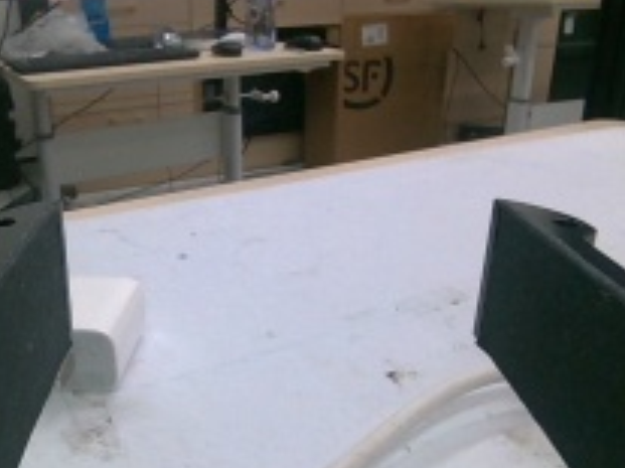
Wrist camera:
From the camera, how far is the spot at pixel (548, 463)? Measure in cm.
About 22.7 centimeters from the camera.

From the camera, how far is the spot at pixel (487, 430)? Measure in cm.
About 24.1 centimeters from the camera.

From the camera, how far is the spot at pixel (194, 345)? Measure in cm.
About 28.5 centimeters from the camera.

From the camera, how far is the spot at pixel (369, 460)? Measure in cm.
About 21.8 centimeters from the camera.

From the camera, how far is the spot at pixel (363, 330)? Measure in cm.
About 30.2 centimeters from the camera.

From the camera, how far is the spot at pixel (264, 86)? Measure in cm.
About 270.5 centimeters from the camera.

